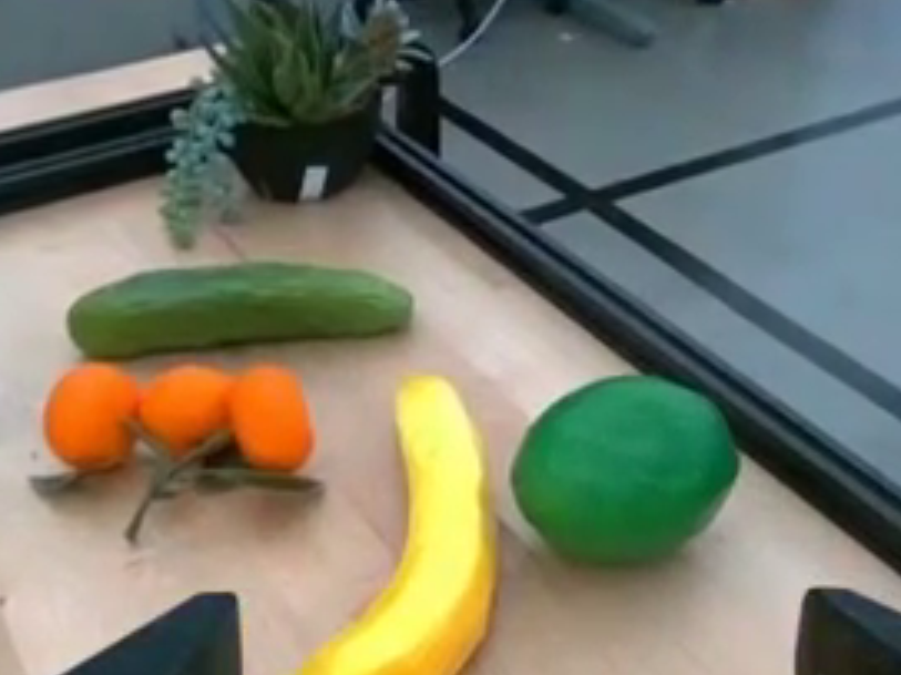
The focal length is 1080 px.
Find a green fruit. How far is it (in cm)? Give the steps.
Pixel: (626, 460)
Edge pixels: (543, 533), (711, 402)
Apparent size = √((711 - 543)² + (533 - 402)²) = 213 px
True size ≈ 7.7 cm
Depth = focal length · true size / apparent size = 1080 · 7.7 / 213 = 39.0 cm
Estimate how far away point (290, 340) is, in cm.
52.9
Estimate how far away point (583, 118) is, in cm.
271.9
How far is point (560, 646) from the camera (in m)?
0.383
